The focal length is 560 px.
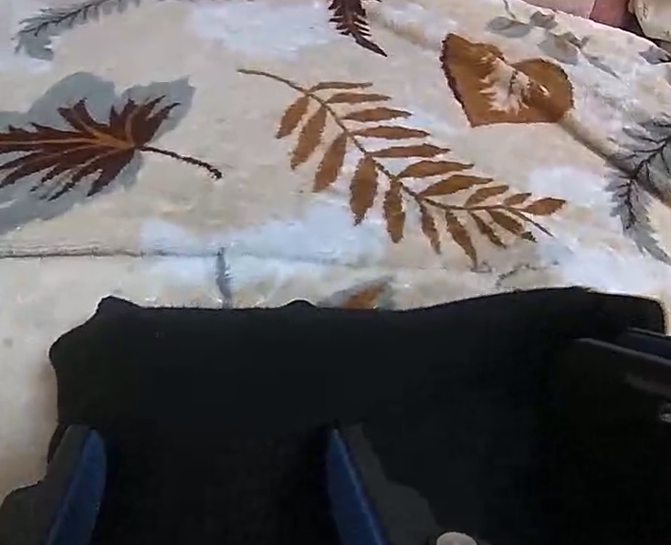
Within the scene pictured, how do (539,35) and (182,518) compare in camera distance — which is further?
(539,35)

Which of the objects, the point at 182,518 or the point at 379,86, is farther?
the point at 379,86

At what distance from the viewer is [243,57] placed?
13.21 inches

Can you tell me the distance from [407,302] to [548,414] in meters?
0.090

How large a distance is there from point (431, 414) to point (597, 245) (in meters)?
0.203

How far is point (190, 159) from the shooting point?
25.9cm

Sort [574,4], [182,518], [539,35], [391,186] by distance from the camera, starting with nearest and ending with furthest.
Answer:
[182,518]
[391,186]
[539,35]
[574,4]

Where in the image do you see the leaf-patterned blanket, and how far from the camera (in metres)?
[58,151], 0.243 metres

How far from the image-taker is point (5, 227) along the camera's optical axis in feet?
0.637

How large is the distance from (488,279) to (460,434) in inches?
4.66

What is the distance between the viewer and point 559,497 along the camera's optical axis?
0.145 m

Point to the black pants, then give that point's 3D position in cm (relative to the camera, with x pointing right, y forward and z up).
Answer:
(333,388), at (0.0, 14.2, -2.9)

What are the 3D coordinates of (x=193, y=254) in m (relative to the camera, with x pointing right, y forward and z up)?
(-0.056, 0.218, 0.007)

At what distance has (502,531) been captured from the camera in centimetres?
14.0

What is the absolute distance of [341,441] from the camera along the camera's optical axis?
0.375 feet

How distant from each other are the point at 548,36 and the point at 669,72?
19.0 cm

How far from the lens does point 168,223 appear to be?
8.84 inches

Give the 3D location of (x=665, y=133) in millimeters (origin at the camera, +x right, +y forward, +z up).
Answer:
(264, 376, 106)

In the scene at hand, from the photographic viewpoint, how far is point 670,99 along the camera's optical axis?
485 mm
